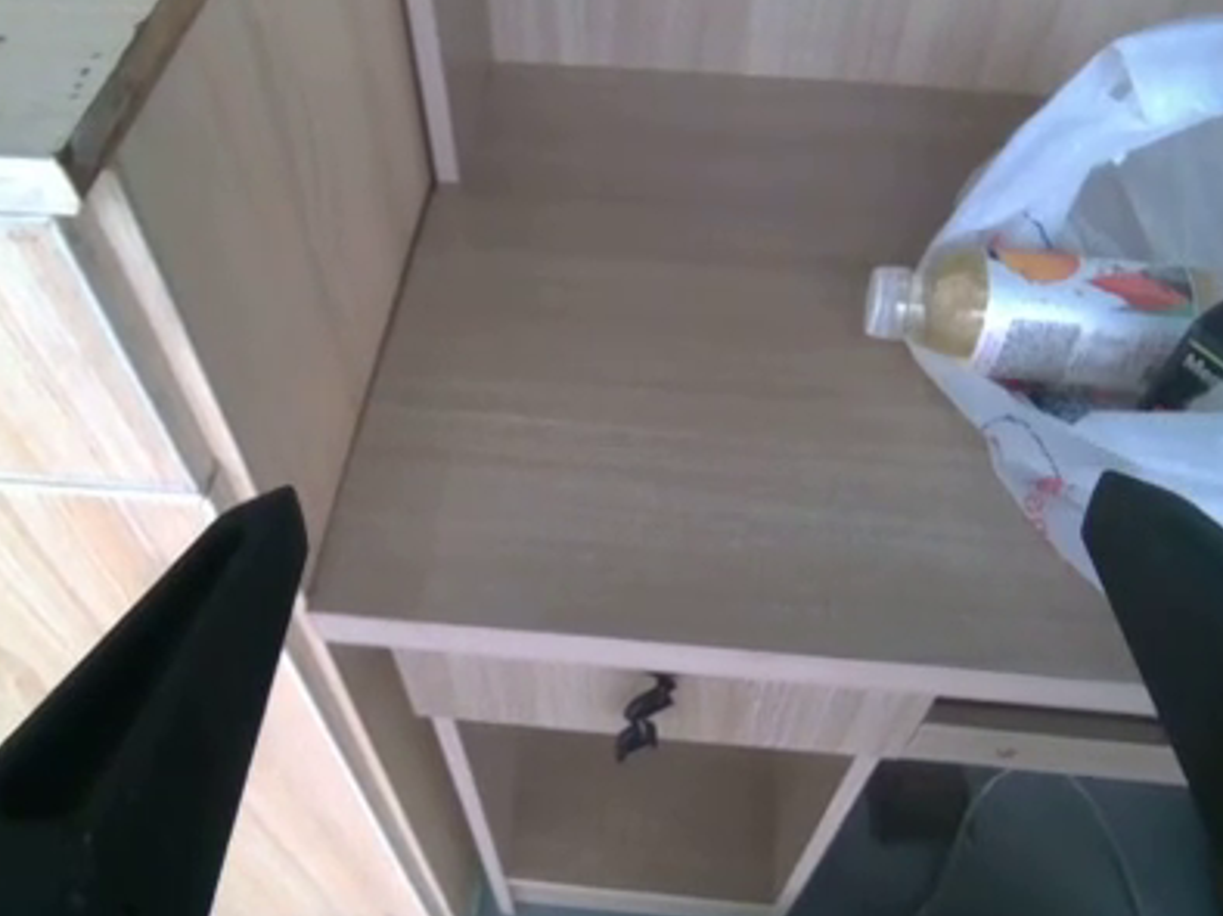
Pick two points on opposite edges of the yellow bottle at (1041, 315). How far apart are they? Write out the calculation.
Actual size ≈ 6.9 cm
Edge pixels: (1035, 381), (1048, 252)
Size in the image = √((1048 − 1035)² + (381 − 252)²) = 130 px
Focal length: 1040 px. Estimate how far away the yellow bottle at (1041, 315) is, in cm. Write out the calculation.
Distance = focal length × actual size / size in the image = 1040 × 6.9 / 130 = 55.2 cm
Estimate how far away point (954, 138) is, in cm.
71.9
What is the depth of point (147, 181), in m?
0.323
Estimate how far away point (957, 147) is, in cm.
71.4
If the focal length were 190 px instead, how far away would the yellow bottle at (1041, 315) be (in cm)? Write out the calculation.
Distance = focal length × actual size / size in the image = 190 × 6.9 / 130 = 10.1 cm
